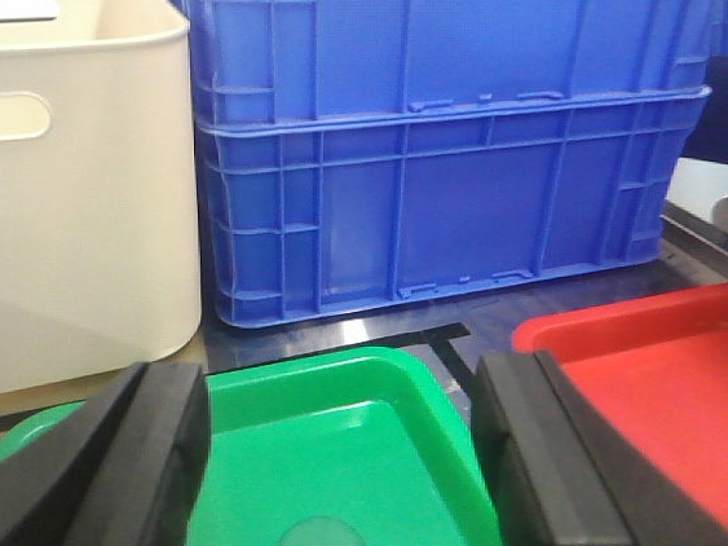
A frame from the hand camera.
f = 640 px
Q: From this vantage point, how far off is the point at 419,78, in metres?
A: The camera is 0.447 metres from the point at 419,78.
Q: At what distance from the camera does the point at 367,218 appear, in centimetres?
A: 48.7 centimetres.
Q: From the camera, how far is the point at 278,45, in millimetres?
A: Its depth is about 400 millimetres.
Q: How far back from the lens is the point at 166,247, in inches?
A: Estimated at 16.4 inches.
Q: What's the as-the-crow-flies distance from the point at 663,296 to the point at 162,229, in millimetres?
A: Estimated: 380 millimetres.
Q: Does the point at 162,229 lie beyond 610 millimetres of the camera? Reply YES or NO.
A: NO.
